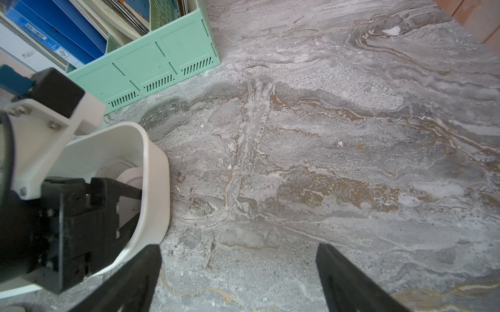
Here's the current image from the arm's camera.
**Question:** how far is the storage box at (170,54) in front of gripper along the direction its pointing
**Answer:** approximately 27.1 centimeters

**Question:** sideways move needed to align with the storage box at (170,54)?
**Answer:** left 11.9 centimeters

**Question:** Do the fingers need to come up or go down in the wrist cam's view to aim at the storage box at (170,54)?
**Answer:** up

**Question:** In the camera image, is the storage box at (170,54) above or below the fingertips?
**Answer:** above

